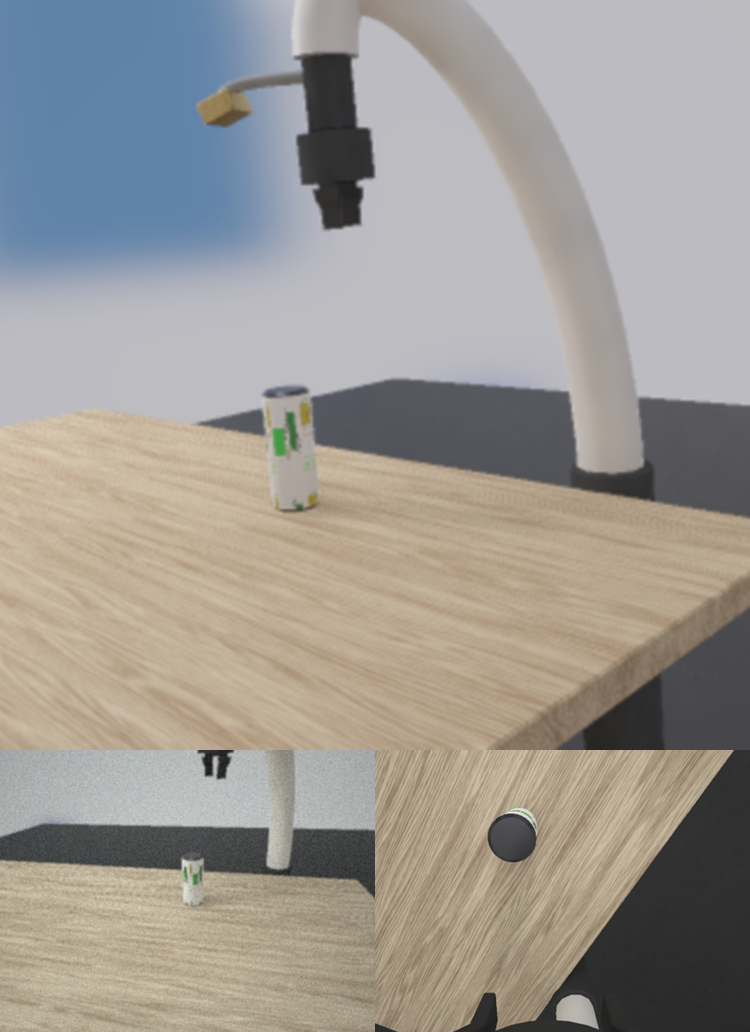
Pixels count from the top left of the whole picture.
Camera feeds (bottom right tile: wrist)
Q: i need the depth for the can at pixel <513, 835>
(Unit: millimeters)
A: 288 mm
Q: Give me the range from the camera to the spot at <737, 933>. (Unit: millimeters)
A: 1510 mm
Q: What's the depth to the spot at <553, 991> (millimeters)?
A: 524 mm
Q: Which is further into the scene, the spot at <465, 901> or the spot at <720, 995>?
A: The spot at <720, 995>
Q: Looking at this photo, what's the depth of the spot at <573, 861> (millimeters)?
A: 441 mm
